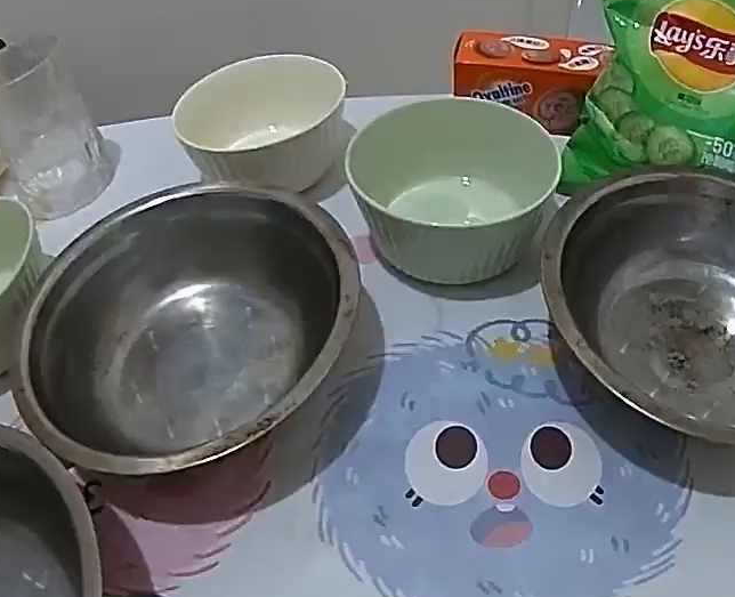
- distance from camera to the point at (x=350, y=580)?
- About 287 millimeters.
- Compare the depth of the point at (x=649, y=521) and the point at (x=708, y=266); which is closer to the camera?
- The point at (x=649, y=521), it seems.
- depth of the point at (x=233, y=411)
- Depth: 352 millimeters.
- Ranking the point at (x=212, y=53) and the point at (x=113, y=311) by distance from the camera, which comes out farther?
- The point at (x=212, y=53) lies farther out.
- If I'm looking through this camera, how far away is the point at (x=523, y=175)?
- The depth is 400 millimeters.
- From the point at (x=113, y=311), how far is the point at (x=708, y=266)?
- It's about 341 millimeters.
